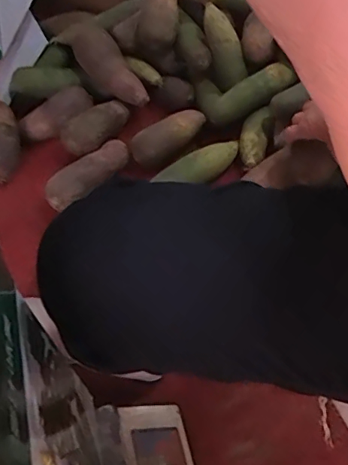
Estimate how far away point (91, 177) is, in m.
0.795
